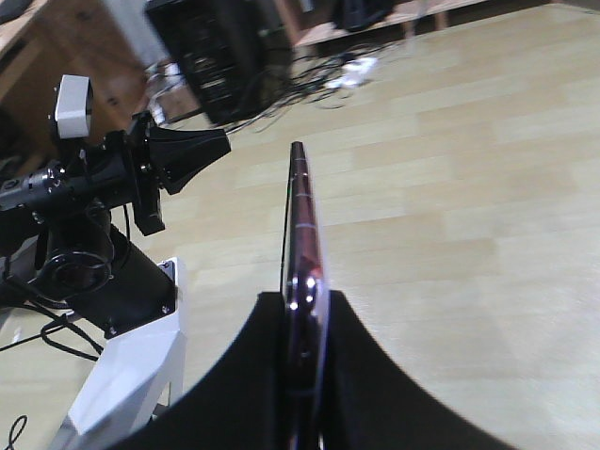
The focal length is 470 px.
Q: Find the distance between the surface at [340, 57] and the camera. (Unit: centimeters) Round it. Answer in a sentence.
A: Looking through the camera, the surface at [340, 57] is about 212 centimeters away.
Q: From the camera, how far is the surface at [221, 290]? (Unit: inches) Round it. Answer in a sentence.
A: Relative to the camera, the surface at [221, 290] sits at a depth of 62 inches.
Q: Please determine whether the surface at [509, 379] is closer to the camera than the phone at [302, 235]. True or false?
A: False
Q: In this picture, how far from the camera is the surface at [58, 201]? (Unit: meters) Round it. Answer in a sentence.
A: From where the picture was taken, the surface at [58, 201] is about 0.41 meters away.
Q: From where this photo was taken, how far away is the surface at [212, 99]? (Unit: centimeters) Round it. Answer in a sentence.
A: In camera coordinates, the surface at [212, 99] has a depth of 205 centimeters.
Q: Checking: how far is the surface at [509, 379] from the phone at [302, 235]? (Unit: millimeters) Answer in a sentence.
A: Going straight from the surface at [509, 379] to the phone at [302, 235] covers 1188 millimeters.
